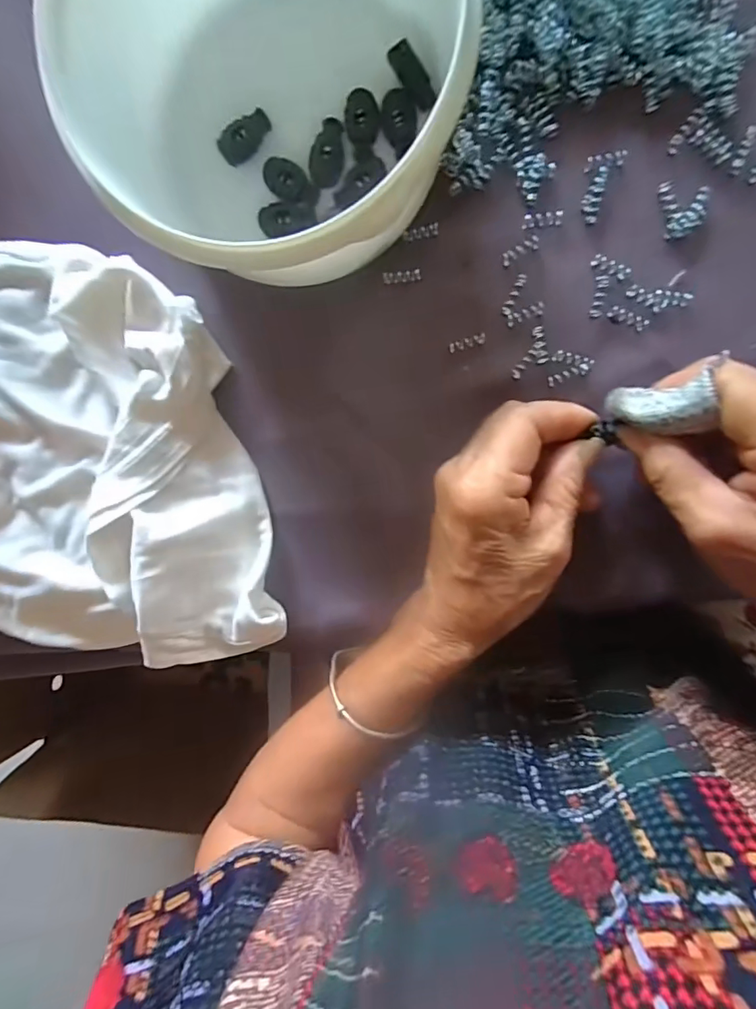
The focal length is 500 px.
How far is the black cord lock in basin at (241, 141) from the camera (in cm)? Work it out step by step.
Edge pixels: (221, 155), (269, 119)
True size ≈ 3.0 cm
Apparent size = √((269 − 221)² + (155 − 119)²) = 60 px
Depth = focal length × true size / apparent size = 500 × 3.0 / 60 = 25.0 cm
